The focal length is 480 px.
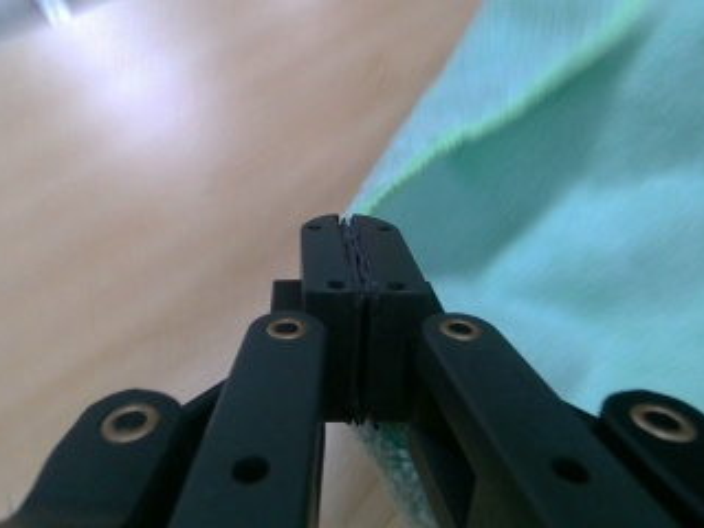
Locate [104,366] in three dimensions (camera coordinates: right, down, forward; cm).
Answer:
(-10.7, 4.4, 19.8)

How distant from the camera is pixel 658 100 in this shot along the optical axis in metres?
0.208

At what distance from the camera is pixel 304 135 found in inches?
10.81

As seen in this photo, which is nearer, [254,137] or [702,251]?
[702,251]

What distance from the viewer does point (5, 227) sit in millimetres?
234

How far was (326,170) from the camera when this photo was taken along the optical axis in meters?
0.260

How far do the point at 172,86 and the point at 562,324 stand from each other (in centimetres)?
26.0

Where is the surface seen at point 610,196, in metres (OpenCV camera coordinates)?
(0.112, -0.029, 0.217)

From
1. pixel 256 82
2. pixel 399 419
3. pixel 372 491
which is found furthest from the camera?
pixel 256 82

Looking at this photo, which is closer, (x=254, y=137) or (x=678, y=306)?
(x=678, y=306)

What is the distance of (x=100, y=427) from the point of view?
5.9 centimetres

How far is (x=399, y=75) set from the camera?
304 mm

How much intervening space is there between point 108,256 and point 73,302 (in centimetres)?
2.8

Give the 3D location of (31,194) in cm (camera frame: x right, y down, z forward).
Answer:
(-17.5, -3.8, 24.6)

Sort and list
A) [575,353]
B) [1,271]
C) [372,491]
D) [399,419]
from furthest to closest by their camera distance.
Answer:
[1,271], [575,353], [372,491], [399,419]

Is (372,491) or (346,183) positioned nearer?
(372,491)

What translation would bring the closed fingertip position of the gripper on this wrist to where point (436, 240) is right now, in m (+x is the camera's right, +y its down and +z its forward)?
(0.033, -0.011, 0.087)

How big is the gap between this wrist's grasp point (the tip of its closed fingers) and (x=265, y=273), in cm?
12.0

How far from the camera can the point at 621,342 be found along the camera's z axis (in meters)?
0.204

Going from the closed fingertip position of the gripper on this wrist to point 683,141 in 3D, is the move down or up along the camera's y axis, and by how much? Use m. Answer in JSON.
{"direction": "up", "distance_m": 0.054}

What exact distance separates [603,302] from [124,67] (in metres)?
0.311

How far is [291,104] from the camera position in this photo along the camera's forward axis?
11.34 inches

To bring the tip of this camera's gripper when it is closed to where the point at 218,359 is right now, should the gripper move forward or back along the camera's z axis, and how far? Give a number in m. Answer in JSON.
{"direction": "forward", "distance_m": 0.090}

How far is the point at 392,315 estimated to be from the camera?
3.54 inches

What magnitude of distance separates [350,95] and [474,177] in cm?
12.5

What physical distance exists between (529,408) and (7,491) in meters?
0.199

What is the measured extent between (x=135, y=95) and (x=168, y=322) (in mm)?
164
